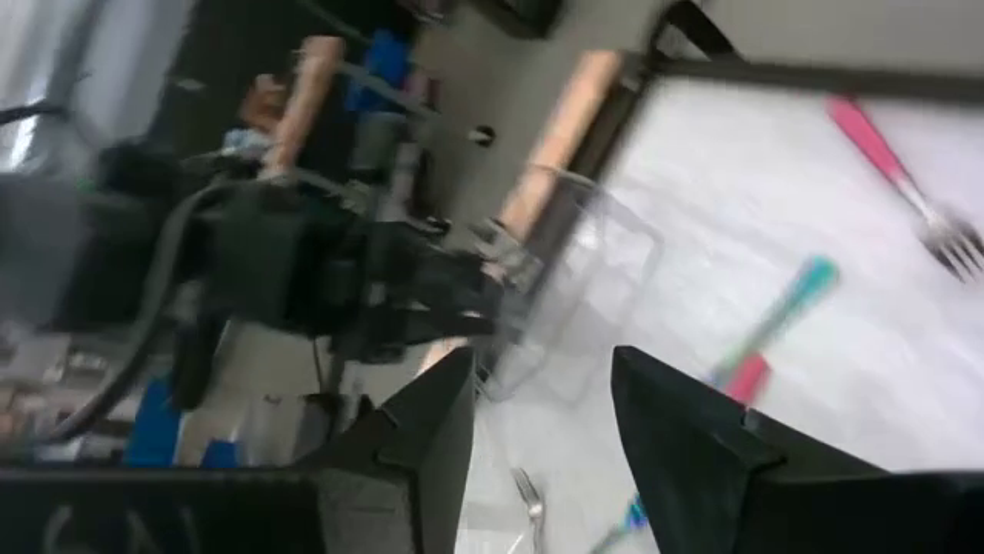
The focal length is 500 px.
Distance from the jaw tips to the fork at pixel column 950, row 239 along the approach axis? 23.2 cm.
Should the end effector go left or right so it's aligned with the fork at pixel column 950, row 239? Right.
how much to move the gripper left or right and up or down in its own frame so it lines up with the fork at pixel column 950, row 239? 30.4 cm to the right / 3.7 cm down.
